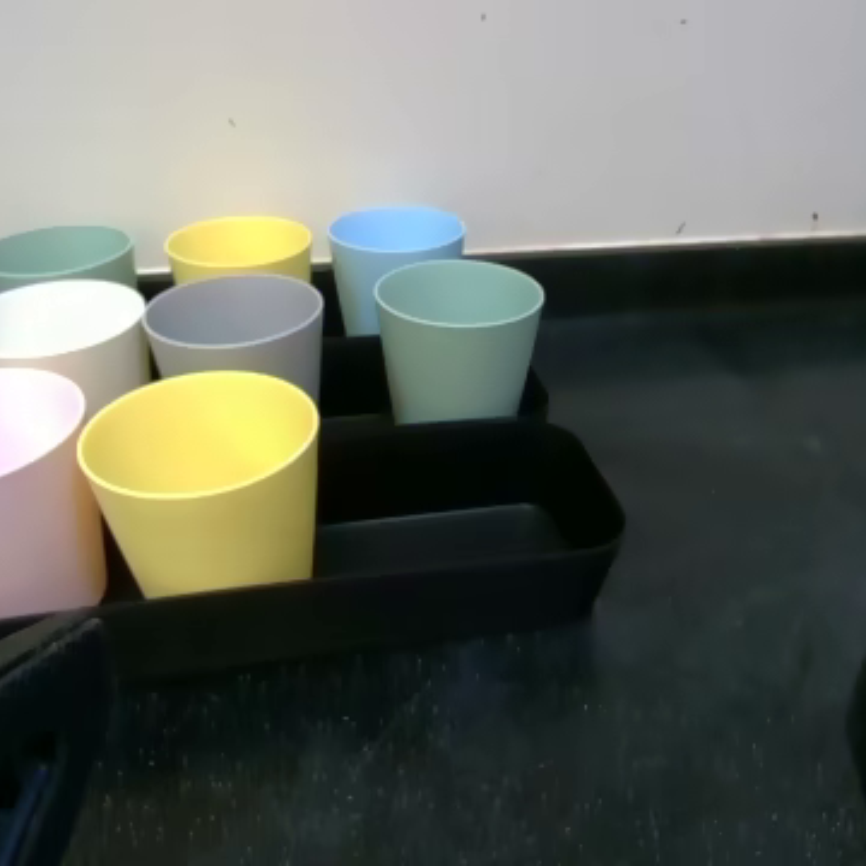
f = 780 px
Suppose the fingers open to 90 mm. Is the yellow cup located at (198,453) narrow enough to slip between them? Yes.
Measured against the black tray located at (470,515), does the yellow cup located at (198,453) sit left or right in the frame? Left.
